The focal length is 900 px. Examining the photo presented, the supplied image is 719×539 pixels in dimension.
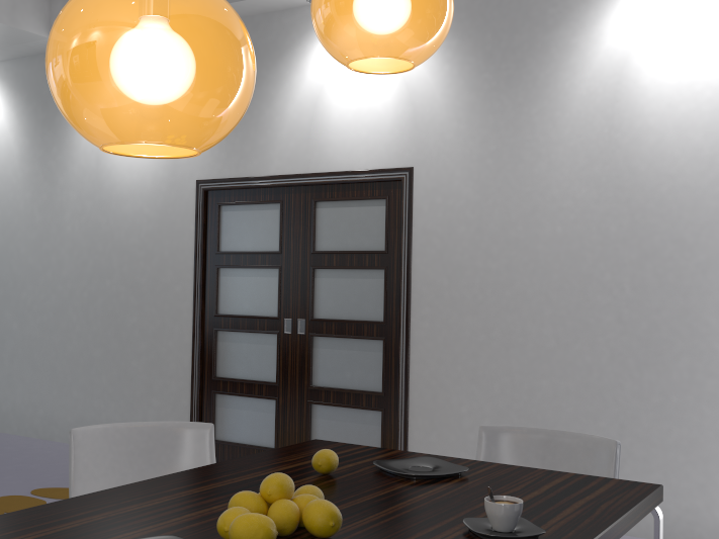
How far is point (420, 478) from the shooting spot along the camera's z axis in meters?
2.45

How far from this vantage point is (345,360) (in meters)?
5.86

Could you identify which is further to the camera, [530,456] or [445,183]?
[445,183]

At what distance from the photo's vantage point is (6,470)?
6.01 meters

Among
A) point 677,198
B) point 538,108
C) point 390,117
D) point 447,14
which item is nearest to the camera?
point 447,14

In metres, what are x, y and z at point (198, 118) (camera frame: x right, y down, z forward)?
(-0.26, -0.24, 1.44)

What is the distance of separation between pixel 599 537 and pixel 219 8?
1331 mm

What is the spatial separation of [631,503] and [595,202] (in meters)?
3.01

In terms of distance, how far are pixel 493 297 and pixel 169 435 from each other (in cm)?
264

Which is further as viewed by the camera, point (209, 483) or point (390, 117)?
point (390, 117)

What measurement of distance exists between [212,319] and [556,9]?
311cm

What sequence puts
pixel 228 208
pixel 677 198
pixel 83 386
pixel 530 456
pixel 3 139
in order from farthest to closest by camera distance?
pixel 3 139
pixel 83 386
pixel 228 208
pixel 677 198
pixel 530 456

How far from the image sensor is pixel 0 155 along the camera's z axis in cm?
762

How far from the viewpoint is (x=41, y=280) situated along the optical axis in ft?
24.0

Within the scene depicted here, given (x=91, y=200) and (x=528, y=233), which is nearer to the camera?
(x=528, y=233)

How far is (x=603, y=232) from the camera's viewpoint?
198 inches

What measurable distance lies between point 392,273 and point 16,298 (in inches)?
141

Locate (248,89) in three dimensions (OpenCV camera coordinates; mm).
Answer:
(-189, -305, 1511)

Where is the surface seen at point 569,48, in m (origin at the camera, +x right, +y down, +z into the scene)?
(1.19, -1.25, 5.14)

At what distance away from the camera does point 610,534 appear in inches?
79.4

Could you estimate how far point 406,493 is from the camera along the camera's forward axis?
227cm

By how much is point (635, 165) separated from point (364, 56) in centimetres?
314

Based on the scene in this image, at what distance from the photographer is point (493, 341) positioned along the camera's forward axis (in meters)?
5.32
